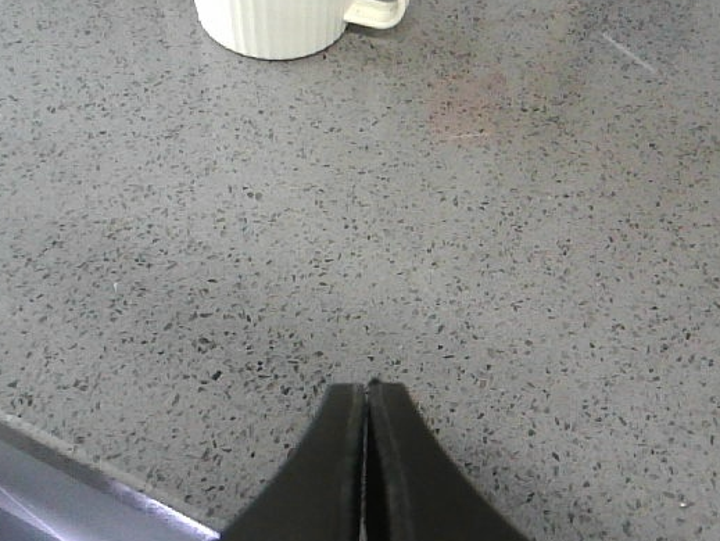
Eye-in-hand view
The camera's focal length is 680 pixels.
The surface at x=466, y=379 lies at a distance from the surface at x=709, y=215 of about 0.137 m.
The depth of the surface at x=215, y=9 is 0.309 m.
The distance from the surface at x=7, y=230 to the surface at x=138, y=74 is 0.095 m.
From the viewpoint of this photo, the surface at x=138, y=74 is 0.311 m away.
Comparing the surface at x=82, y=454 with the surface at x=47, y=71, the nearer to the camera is the surface at x=82, y=454.
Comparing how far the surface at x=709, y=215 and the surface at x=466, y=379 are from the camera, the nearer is the surface at x=466, y=379.
